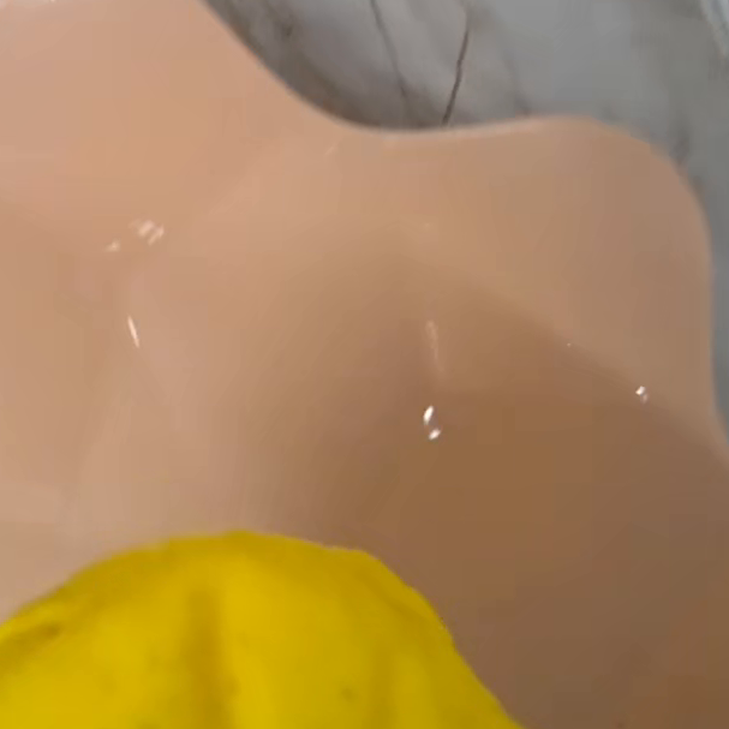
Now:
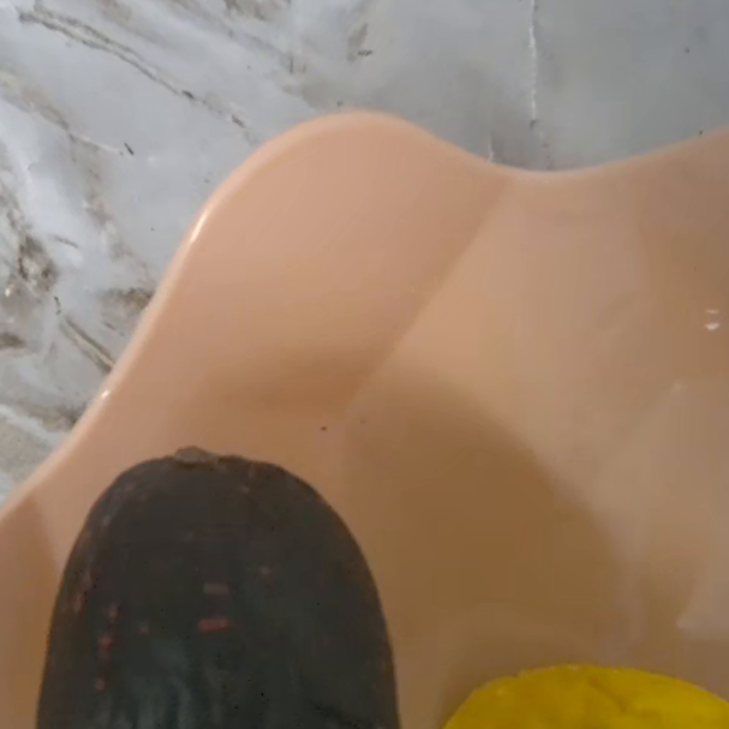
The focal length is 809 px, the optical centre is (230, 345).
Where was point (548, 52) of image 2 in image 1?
out of view
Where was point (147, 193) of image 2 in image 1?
out of view
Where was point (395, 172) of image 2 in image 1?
out of view
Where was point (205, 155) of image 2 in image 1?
out of view
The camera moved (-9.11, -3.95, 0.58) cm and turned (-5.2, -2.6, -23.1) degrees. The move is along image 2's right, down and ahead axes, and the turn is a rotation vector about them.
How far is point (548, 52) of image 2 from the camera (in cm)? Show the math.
In image 1: out of view, so can't triangulate
Depth by eye ≈ 18.6 cm
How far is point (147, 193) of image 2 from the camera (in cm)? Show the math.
In image 1: out of view, so can't triangulate
Depth by eye ≈ 17.5 cm
